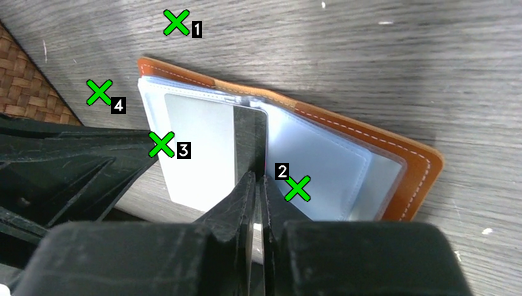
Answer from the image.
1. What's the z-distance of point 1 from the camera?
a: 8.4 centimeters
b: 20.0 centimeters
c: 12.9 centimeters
c
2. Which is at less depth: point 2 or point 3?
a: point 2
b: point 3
a
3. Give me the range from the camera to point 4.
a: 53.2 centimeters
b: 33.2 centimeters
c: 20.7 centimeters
c
